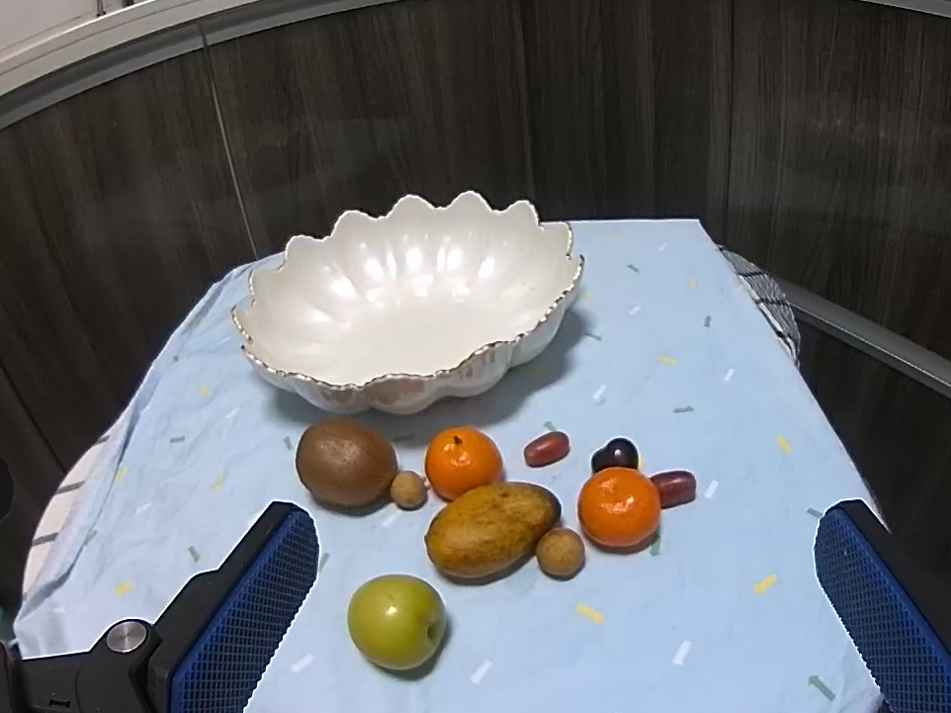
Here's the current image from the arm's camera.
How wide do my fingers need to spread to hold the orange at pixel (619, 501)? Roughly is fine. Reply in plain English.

Just about 4 cm.

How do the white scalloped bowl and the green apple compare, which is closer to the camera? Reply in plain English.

The green apple is closer to the camera.

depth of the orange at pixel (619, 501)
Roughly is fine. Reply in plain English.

Somewhere near 31 cm.

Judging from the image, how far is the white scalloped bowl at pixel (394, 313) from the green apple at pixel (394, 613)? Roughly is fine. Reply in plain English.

Approximately 33 cm.

